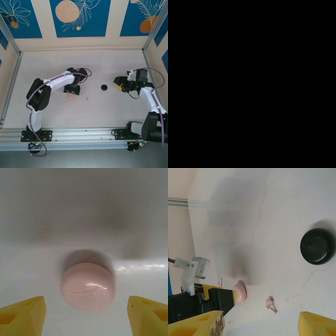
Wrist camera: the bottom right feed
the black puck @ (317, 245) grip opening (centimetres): 5
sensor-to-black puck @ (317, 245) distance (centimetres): 20
